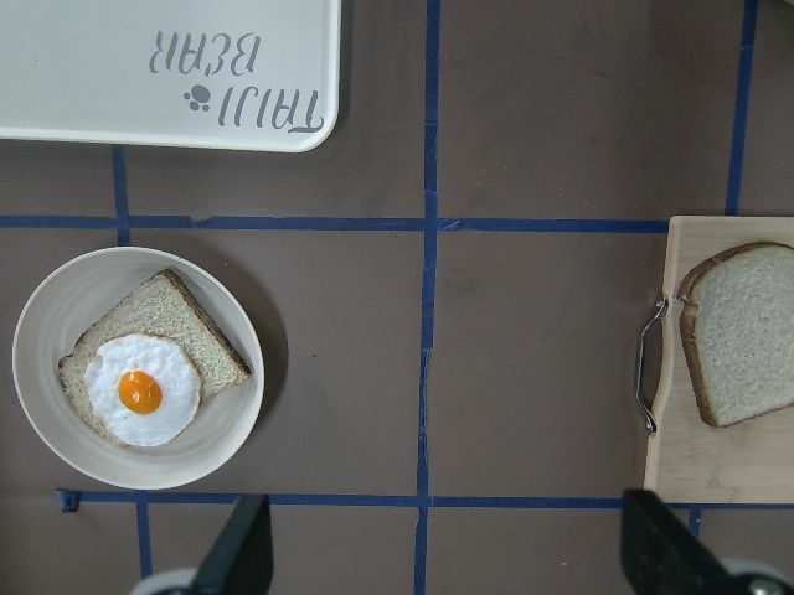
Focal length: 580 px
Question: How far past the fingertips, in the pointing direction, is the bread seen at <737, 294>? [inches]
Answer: Roughly 11.2 inches.

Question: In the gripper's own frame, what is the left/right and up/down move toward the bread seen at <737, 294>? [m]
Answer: Move the gripper 0.244 meters to the right and 0.029 meters up.

